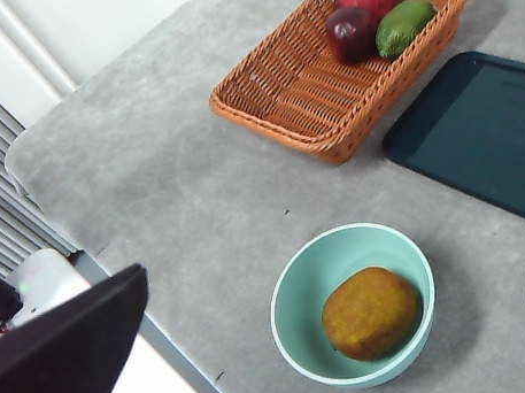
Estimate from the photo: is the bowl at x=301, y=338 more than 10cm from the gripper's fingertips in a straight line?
yes
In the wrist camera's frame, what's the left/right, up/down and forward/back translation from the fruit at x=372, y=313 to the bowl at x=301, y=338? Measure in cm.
left 5.1cm, down 2.3cm, forward 1.6cm
